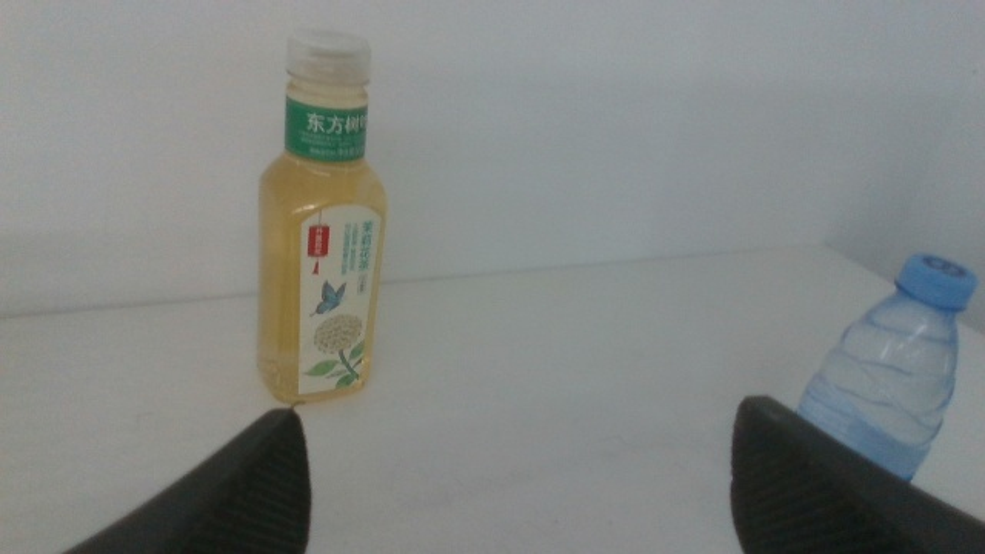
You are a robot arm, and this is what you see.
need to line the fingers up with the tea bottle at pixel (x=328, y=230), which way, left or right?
Looks like left.
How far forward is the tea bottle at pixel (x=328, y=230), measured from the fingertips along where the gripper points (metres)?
0.247 metres or so.
